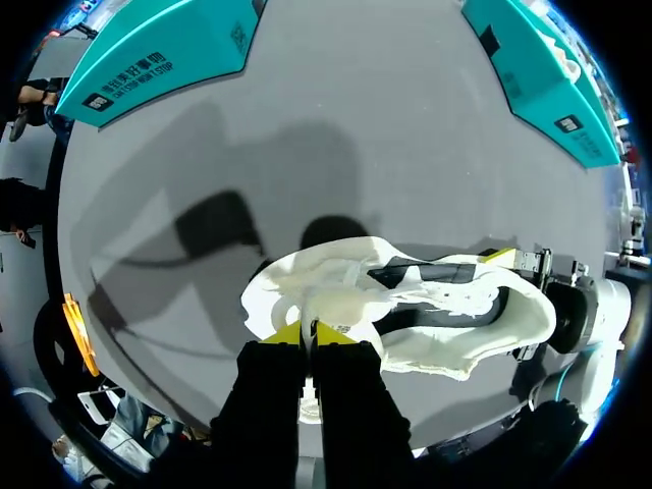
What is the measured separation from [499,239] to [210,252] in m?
0.35

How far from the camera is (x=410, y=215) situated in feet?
0.68

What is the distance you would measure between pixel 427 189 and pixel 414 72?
0.527 feet

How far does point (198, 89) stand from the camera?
0.680 ft

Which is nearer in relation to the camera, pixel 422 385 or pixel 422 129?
pixel 422 129

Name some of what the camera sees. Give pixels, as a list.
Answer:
- shoe tongue (317, 303)

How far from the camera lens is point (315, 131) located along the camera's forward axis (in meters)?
0.20

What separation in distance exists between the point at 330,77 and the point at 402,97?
0.286 feet

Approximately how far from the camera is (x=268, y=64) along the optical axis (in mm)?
200

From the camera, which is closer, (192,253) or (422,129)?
(422,129)

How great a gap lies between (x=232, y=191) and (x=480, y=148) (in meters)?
0.30

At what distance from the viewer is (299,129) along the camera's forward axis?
20.6cm

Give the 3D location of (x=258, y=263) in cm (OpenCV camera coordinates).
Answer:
(-6.2, 2.2, 22.0)

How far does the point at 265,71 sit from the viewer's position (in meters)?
0.20

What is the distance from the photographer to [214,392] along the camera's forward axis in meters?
0.24

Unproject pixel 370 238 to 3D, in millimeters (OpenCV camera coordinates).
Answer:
(51, -4, 203)

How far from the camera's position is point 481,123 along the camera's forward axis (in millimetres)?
188
